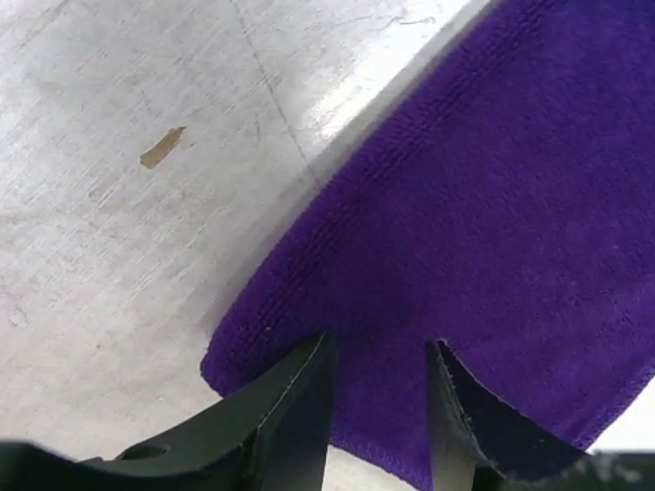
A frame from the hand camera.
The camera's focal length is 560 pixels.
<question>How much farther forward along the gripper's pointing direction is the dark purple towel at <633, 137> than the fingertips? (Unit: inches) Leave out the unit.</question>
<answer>2.2</answer>
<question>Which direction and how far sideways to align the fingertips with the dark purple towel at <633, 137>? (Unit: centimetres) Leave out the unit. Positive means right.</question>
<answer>+7.3</answer>
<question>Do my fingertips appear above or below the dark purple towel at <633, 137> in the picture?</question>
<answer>below</answer>
